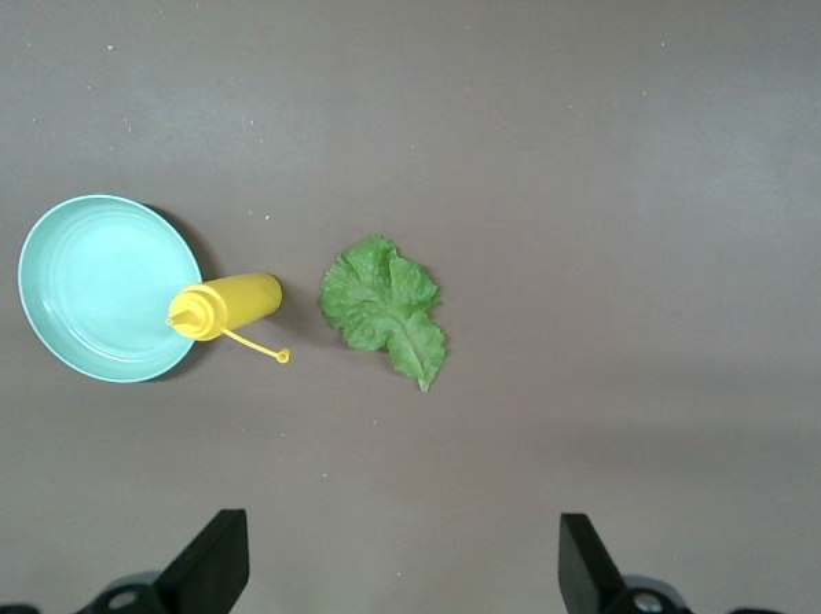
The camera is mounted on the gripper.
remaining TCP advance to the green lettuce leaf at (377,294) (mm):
402
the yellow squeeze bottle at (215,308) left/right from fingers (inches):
left by 6.8
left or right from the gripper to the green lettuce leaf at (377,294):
left
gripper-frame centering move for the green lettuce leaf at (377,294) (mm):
left by 54 and up by 53
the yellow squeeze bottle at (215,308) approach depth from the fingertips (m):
0.280
